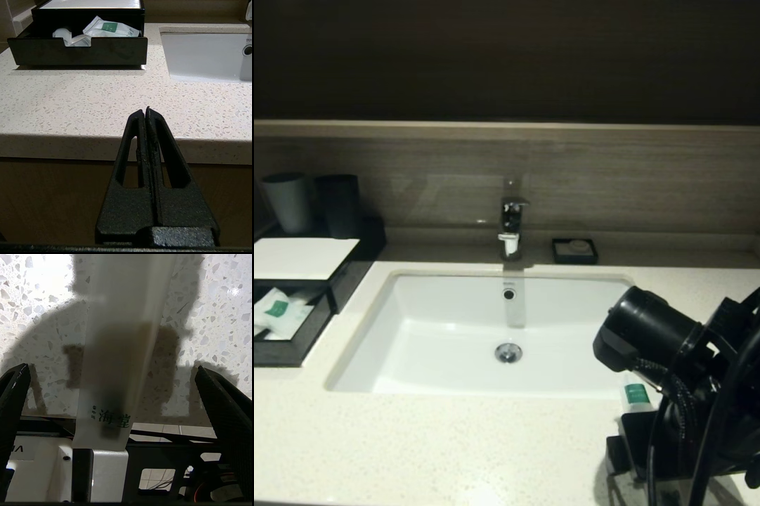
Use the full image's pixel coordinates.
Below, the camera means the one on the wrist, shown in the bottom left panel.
Prompt: I need to know: is the point at [236, 373] over 7 centimetres from the camera?
Response: Yes.

Prompt: Which one is closer up, the point at [151, 466] or the point at [134, 381]? Tell me briefly.
Response: The point at [134, 381] is closer.

Prompt: What's the depth of the point at [94, 327] in this frame? No need to be exact. Tell me briefly.
Response: About 12 centimetres.

Prompt: Camera-to-point at [144, 460] range? No need to be exact. Tell me briefly.
Response: Close to 35 centimetres.

Prompt: Is the point at [49, 409] more than 20 centimetres from where the picture was taken?
Response: No.

Prompt: What distance separates the point at [242, 357] from the camera? No need to be exact. Tell me briefly.
Response: It's roughly 14 centimetres from the lens.

Prompt: Distance, the point at [134, 381] to the point at [236, 373]? No need to be exact. Tell me briefly.
Response: I get 7 centimetres.

Prompt: If you measured straight from the point at [151, 466] to the point at [94, 327] with a ruler, what would you get? No need to be exact. Tell me briefly.
Response: Somewhere around 29 centimetres.

